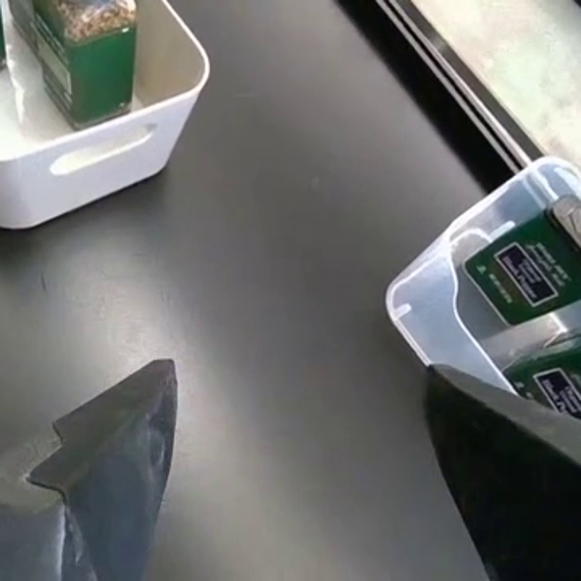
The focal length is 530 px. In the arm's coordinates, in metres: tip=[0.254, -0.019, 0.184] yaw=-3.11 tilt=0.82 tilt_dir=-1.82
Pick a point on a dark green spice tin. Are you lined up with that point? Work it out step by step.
Dark green spice tin: pixel (555, 259)
Going straight down, the gripper lands at: (171, 468)
Gap right in the image ≈ 0.217 m
Gap up in the image ≈ 0.121 m
Image right, in the arm's axes = (cos(yaw), sin(yaw)) = (cos(-3.11), sin(-3.11)) = (-1.000, -0.032)
Image up, in the arm's axes = (-sin(yaw), cos(yaw)) = (0.032, -1.000)
Move = gap right × image right + gap up × image up = 0.217 × (-1.000, -0.032) + 0.121 × (0.032, -1.000) = (-0.213, -0.128) m
Target = tip + move = (0.254, -0.019) + (-0.213, -0.128) = (0.041, -0.147) m
Length of the move = √((-0.213)² + (-0.128)²) = 0.249 m
Lined up (within 0.02 m)? 0.249 ≥ 0.02, so no
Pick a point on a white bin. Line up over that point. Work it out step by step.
White bin: pixel (34, 168)
Going straight down, the gripper lands at: (171, 468)
Gap right in the image ≈ -0.083 m
Gap up in the image ≈ 0.126 m
Image right, in the arm's axes = (cos(yaw), sin(yaw)) = (cos(-3.11), sin(-3.11)) = (-1.000, -0.032)
Image up, in the arm's axes = (-sin(yaw), cos(yaw)) = (0.032, -1.000)
Move = gap right × image right + gap up × image up = -0.083 × (-1.000, -0.032) + 0.126 × (0.032, -1.000) = (0.087, -0.123) m
Target = tip + move = (0.254, -0.019) + (0.087, -0.123) = (0.341, -0.142) m
Length of the move = √(0.087² + (-0.123)²) = 0.151 m
Lined up before the move (within 0.02 m)? 0.151 ≥ 0.02, so no
